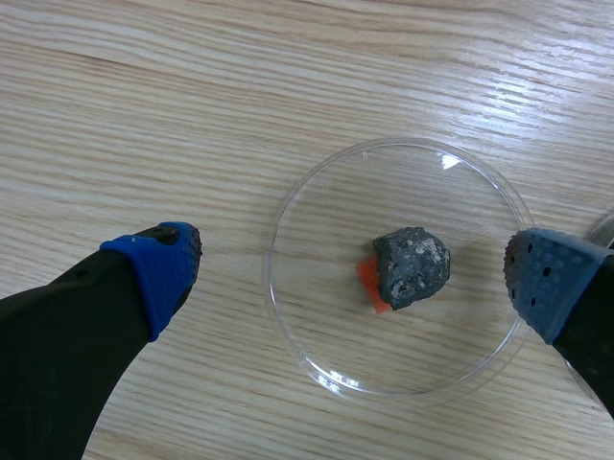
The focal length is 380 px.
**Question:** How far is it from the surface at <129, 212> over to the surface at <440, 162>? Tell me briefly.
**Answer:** They're about 11.4 centimetres apart.

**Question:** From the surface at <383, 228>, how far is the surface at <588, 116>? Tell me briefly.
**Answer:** Around 7.8 centimetres.

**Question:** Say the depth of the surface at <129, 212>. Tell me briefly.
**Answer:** Its depth is about 14.0 centimetres.

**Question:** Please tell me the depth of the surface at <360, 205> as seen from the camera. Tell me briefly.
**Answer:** About 13.3 centimetres from the camera.

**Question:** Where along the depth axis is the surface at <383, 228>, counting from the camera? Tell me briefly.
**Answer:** Depth: 13.3 centimetres.

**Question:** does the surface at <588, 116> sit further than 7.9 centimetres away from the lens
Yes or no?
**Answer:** Yes.

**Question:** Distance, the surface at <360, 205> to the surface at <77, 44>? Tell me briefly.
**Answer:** They're about 11.9 centimetres apart.

